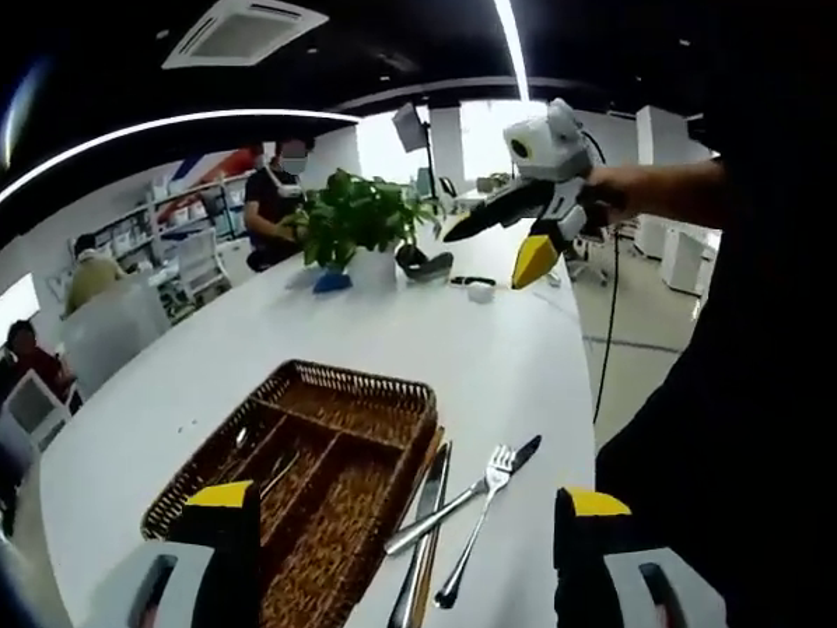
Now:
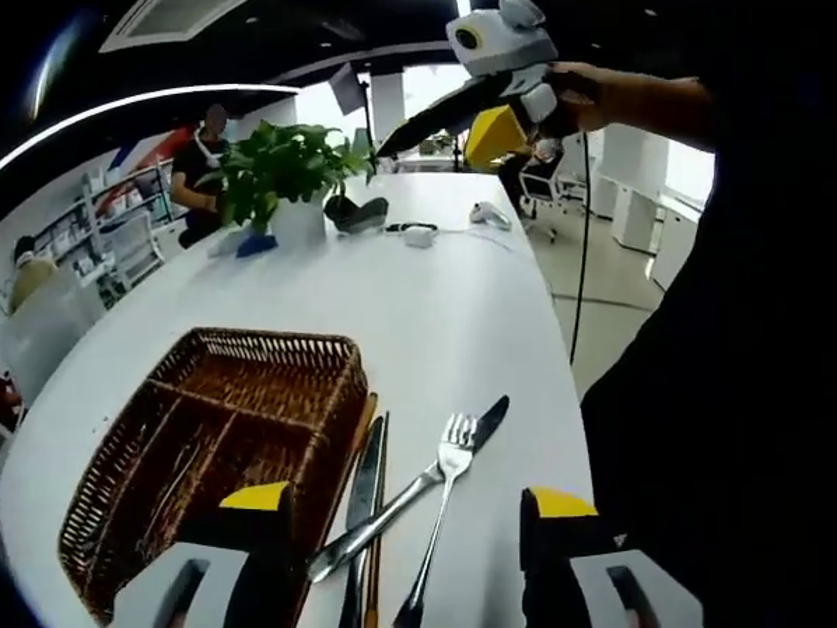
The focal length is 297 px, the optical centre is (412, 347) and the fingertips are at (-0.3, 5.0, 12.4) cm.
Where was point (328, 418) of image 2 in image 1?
[413, 442]
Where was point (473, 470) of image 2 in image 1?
[510, 486]
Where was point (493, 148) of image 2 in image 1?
[535, 272]
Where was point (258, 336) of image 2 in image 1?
[351, 374]
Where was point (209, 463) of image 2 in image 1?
[316, 468]
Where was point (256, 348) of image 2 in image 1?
[348, 383]
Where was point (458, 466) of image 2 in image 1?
[500, 482]
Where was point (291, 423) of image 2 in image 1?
[386, 443]
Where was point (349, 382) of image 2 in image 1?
[427, 417]
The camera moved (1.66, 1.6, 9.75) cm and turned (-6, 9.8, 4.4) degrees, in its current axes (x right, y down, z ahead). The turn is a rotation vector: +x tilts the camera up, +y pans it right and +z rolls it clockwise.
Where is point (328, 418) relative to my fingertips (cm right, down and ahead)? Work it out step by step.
Same point in image 1: (413, 442)
Lens distortion: too large to triangulate
Depth by eye ≈ 20.0 cm
Right of the camera ≈ -5.9 cm
Down from the camera ≈ 5.0 cm
From the fingertips = (right, down, depth) - fingertips = (-5.9, 5.0, 20.0) - (-0.3, 5.0, 12.4) = (-5.6, 0.0, 7.6) cm
Between the fingers? no
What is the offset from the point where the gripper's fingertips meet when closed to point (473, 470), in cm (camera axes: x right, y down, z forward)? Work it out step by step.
Same point in image 1: (510, 486)
Lens distortion: too large to triangulate
Depth by eye ≈ 21.3 cm
Right of the camera ≈ 4.8 cm
Down from the camera ≈ 9.5 cm
From the fingertips = (right, down, depth) - fingertips = (4.8, 9.5, 21.3) - (-0.3, 5.0, 12.4) = (5.1, 4.5, 8.9) cm
Between the fingers? no
